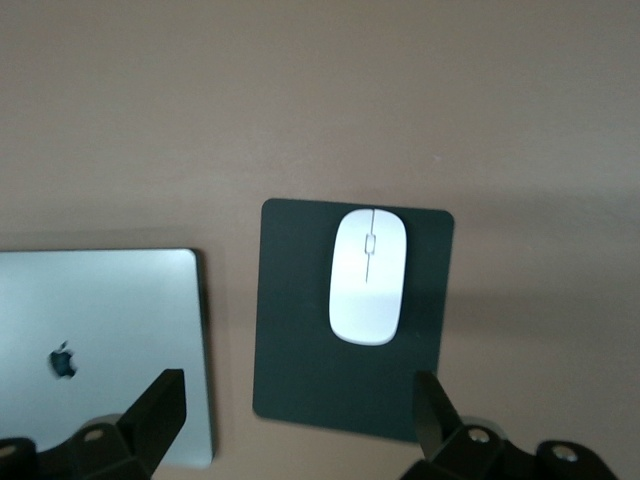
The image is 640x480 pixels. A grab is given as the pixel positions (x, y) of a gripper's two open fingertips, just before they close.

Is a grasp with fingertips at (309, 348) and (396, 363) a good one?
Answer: No

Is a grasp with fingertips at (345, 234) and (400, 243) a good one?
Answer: No

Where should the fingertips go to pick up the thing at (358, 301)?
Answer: [[321, 271], [414, 281]]

